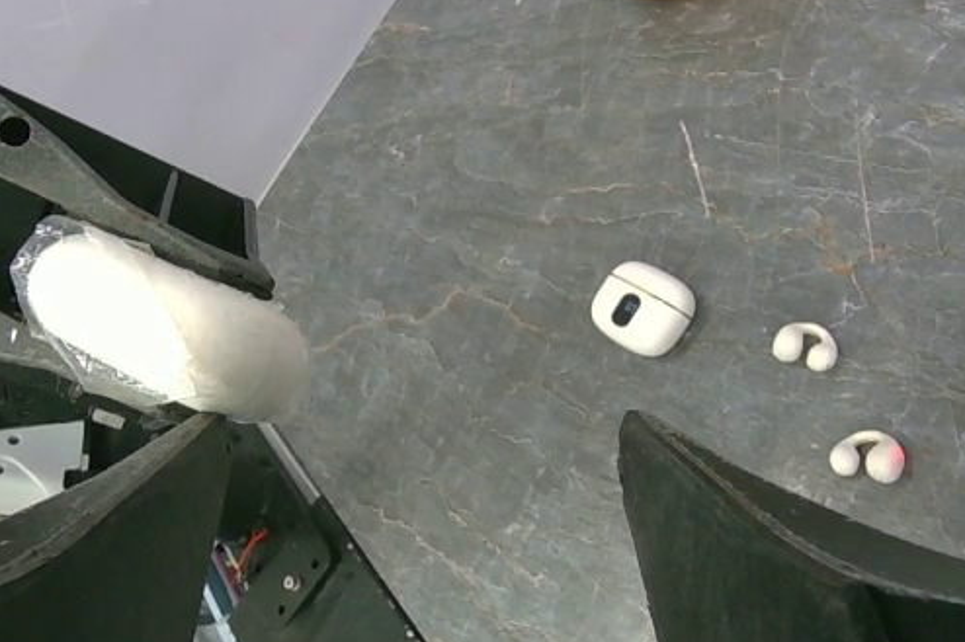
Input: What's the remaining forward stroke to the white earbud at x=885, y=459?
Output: The white earbud at x=885, y=459 is 0.080 m ahead.
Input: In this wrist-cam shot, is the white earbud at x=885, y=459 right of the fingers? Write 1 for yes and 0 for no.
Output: 1
